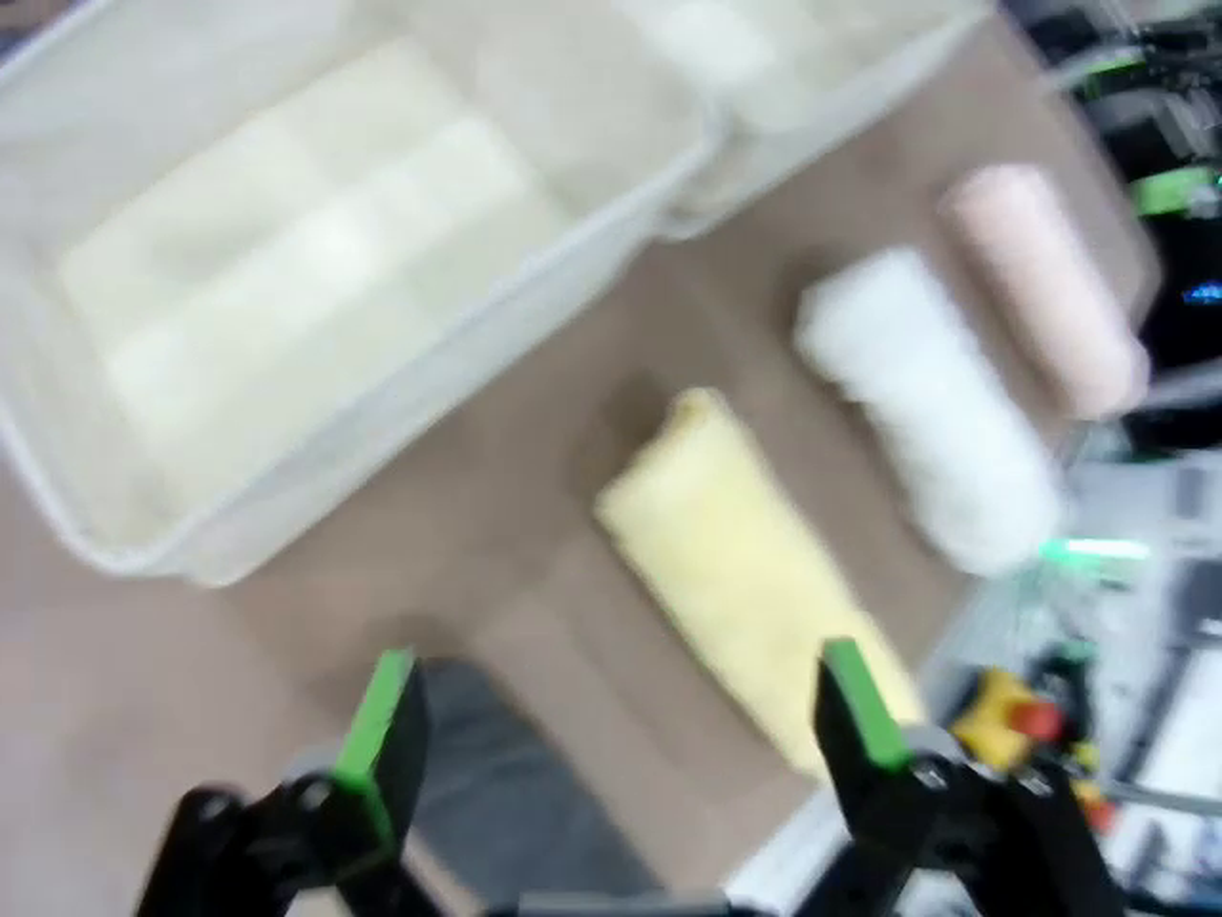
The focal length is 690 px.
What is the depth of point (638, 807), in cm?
35.1
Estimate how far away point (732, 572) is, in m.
0.312
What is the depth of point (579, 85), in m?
0.293
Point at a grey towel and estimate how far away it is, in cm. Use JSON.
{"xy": [516, 784], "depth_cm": 26.5}
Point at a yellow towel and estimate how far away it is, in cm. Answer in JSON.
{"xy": [745, 574], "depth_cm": 31.2}
